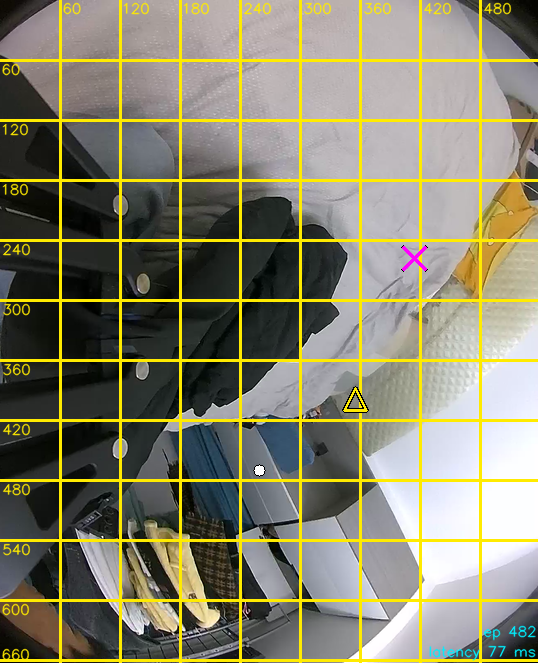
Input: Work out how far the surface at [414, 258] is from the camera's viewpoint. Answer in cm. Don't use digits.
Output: Sixty-eight centimetres.
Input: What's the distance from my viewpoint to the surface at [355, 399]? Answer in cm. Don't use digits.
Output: One hundred fifty-nine centimetres.
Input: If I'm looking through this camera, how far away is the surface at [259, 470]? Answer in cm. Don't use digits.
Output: One hundred seventy-eight centimetres.
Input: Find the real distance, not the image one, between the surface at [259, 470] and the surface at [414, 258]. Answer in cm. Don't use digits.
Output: One hundred eighty-one centimetres.
